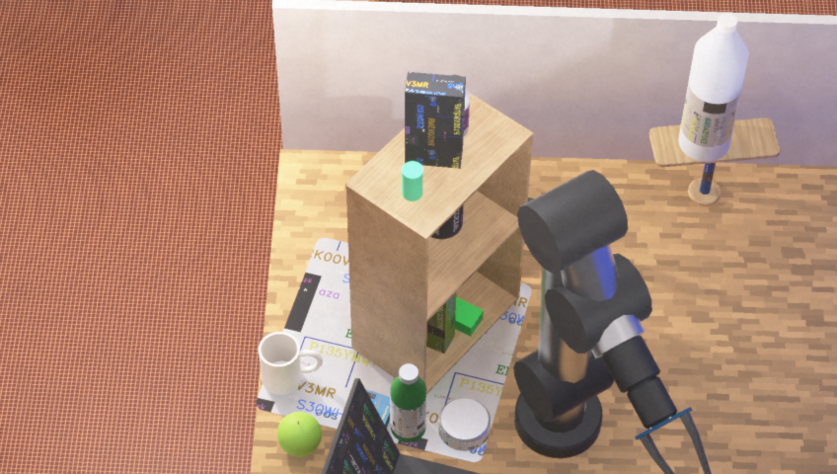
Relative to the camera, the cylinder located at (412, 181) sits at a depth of three hundred two centimetres.
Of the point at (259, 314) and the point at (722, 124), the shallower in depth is the point at (722, 124).
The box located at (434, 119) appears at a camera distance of three hundred one centimetres.
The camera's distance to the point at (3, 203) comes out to four hundred sixty centimetres.
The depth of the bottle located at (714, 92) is three hundred thirty-five centimetres.
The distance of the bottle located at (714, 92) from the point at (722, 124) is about nine centimetres.
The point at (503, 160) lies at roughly three hundred eleven centimetres from the camera.
